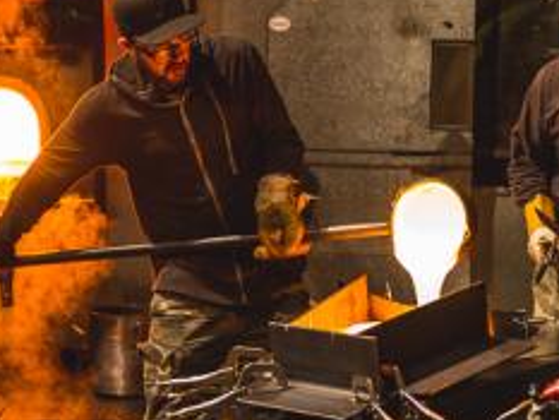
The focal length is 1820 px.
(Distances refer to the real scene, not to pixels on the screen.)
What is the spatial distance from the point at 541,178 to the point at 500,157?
2.74m

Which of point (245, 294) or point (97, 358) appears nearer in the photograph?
point (245, 294)

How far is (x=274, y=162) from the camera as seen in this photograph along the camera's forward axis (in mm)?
6976

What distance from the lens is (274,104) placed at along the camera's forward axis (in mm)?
7030

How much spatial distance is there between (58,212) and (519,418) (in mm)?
2907

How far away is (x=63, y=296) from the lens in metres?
10.5

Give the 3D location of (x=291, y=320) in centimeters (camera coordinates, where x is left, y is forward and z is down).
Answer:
(-4, 657, 40)

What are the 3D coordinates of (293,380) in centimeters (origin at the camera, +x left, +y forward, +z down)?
(-5, 602, 56)

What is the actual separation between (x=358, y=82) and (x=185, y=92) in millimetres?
2758

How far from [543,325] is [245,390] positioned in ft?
4.63

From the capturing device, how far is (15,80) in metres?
10.4

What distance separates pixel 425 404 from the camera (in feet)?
19.0

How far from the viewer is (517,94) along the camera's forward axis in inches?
405

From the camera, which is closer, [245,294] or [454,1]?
[245,294]

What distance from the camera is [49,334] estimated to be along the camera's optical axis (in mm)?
10518

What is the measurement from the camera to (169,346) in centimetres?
693

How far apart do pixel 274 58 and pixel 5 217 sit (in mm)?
3010

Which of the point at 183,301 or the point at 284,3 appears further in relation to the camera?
the point at 284,3

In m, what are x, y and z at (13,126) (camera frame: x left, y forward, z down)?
(1.48, 10.18, -0.47)

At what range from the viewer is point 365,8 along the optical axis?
9.47m

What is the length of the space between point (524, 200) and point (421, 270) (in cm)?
99
